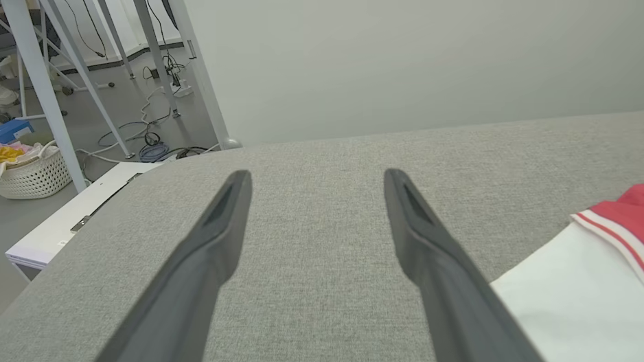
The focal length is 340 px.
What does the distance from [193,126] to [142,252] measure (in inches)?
50.01

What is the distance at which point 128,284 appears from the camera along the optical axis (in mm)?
266

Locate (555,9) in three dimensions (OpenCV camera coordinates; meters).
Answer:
(0.357, -0.261, 0.500)

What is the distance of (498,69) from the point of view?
0.564 metres

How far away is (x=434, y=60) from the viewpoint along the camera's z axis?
566mm

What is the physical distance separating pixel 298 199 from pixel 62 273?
23.1 centimetres

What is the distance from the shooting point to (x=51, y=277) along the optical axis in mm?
299

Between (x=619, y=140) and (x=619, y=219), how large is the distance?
139 mm

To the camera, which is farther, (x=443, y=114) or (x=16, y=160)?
(x=16, y=160)

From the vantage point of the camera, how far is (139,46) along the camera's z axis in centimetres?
273.4

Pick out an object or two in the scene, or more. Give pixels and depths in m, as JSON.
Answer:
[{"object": "white basket", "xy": [28, 177], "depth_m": 1.045}]

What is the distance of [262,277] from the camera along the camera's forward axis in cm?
24.5

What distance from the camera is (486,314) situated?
0.064 metres

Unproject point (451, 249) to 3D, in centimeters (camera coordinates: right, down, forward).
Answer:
(2.9, 1.5, 7.8)

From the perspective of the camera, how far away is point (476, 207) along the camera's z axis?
266mm

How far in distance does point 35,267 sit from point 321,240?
0.687 metres

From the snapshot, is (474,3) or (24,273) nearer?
(474,3)

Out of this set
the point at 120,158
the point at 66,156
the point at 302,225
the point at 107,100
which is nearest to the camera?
the point at 302,225
